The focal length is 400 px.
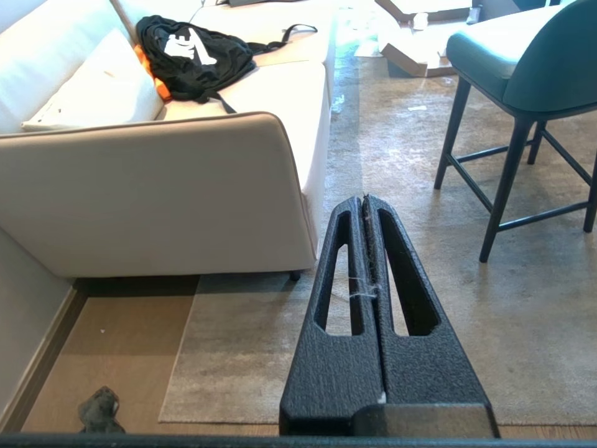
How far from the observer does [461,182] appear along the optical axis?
150.2 centimetres

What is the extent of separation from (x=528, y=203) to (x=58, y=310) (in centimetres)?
164.2

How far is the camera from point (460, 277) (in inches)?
48.55

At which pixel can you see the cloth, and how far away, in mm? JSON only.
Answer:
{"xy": [98, 410], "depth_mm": 1120}

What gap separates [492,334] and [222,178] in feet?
2.809

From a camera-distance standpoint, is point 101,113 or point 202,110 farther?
point 202,110

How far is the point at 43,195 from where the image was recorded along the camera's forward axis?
3.393ft

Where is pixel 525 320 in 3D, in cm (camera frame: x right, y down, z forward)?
(65.9, 28.1, 110.4)

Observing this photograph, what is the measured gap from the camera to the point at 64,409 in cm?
120.1

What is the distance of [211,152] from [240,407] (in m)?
0.689

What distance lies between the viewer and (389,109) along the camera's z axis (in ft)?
6.194

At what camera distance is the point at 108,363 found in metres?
1.271

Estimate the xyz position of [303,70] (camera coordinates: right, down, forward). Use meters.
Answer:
(0.021, -0.546, 1.433)

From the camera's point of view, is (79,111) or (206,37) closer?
(79,111)

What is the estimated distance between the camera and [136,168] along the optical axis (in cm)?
93.3

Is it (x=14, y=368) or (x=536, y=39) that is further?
(x=14, y=368)

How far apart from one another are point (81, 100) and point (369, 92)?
4.444ft

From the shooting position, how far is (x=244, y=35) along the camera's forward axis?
1737 mm
